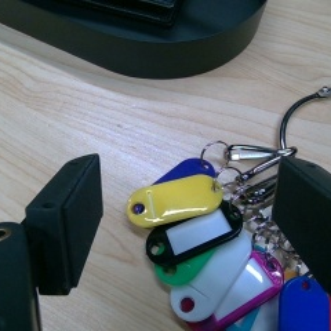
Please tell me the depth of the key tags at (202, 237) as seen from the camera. The camera is 136 millimetres from the key tags at (202, 237).
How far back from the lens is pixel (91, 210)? The depth is 90 millimetres.
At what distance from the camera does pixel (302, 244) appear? Close to 86 millimetres.
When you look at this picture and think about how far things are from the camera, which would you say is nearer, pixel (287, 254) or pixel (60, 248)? Pixel (60, 248) is closer to the camera.
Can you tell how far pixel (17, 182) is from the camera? Somewhere near 157 millimetres.
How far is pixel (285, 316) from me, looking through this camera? Looks like 122 millimetres.
